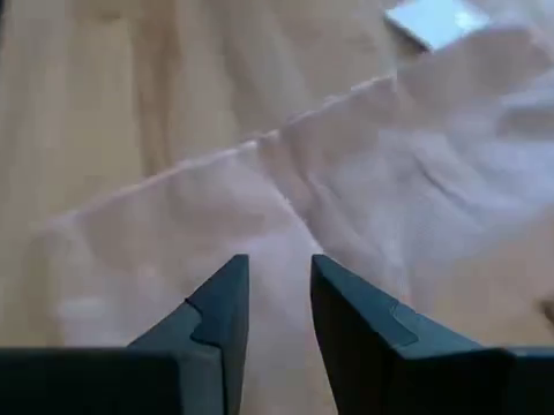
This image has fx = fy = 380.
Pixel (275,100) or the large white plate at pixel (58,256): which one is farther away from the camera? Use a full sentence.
No large white plate in view, so I can't say.
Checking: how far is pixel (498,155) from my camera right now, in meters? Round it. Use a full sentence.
The photo places pixel (498,155) at a depth of 0.16 metres.
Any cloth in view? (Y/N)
Y
